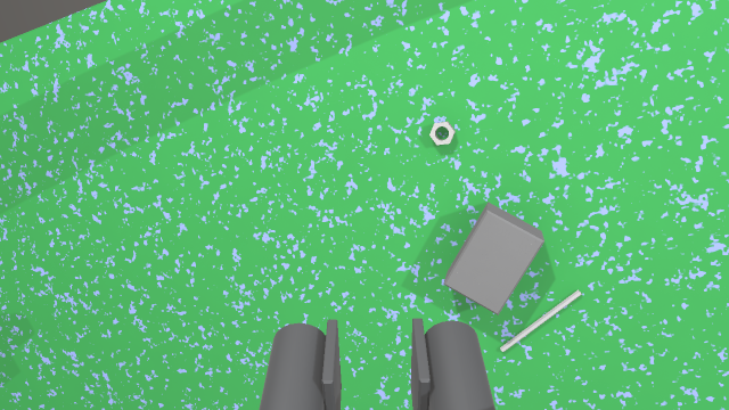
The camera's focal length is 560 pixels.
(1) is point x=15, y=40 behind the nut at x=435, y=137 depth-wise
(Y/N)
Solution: Y
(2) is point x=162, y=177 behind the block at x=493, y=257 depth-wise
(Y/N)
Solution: Y
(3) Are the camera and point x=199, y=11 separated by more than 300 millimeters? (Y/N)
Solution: Y
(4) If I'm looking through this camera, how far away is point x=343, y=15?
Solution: 42.2 centimeters
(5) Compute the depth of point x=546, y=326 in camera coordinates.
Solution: 42.8 centimeters
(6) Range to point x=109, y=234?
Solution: 50.5 centimeters
